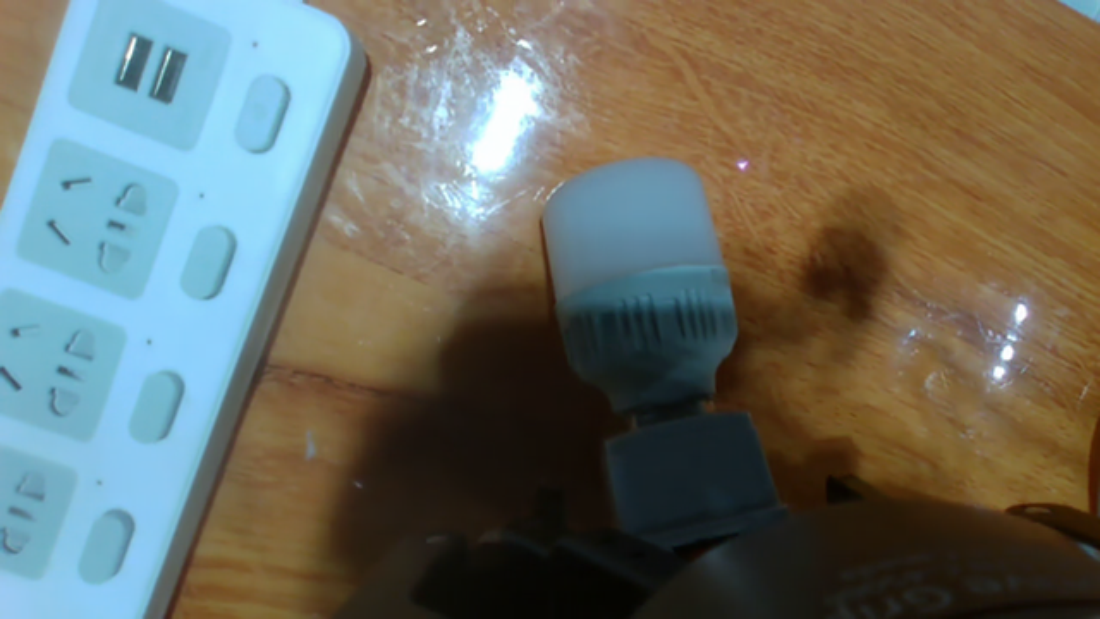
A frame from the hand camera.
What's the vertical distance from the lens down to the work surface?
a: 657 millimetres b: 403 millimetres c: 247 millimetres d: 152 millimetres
c: 247 millimetres
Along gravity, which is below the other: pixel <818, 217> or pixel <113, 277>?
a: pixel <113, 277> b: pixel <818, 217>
b: pixel <818, 217>
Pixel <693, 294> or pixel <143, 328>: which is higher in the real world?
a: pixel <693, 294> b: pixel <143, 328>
a: pixel <693, 294>
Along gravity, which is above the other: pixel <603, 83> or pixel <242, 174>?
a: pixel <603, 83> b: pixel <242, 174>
b: pixel <242, 174>
